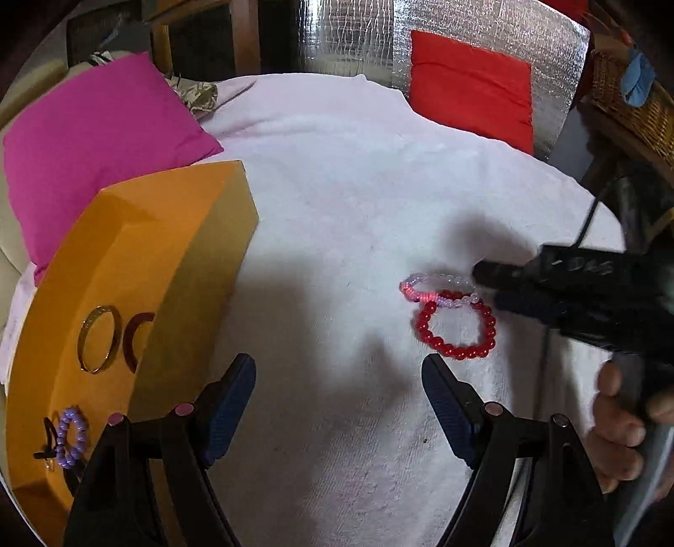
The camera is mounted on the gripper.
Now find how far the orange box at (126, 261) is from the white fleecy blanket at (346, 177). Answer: 0.26m
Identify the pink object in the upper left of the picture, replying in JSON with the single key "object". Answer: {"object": "cushion"}
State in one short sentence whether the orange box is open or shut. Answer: The orange box is open.
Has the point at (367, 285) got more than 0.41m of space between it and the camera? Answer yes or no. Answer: No
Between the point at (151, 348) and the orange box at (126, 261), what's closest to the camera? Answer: The point at (151, 348)
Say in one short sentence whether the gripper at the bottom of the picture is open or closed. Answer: The gripper is open.
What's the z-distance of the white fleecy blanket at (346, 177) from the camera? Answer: 0.28m
